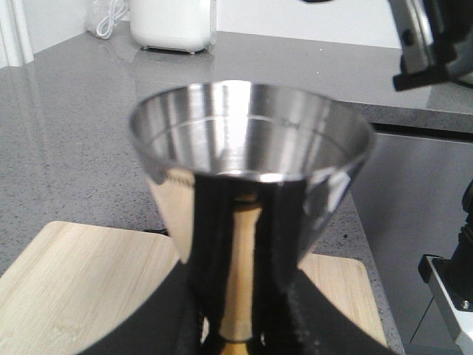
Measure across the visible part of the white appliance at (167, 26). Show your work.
True span ≈ 21.3 cm
Edge pixels: (130, 26), (215, 26)
Span in pixels = 215 - 130 = 85 px
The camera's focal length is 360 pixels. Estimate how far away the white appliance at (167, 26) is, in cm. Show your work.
Depth = focal length × true span / span in pixels = 360 × 21.3 / 85 = 90.2 cm
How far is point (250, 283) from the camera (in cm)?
6.9
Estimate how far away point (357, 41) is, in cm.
126.2
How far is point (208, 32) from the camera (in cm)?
92.6
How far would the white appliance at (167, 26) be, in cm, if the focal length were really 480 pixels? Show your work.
Depth = focal length × true span / span in pixels = 480 × 21.3 / 85 = 120.3 cm
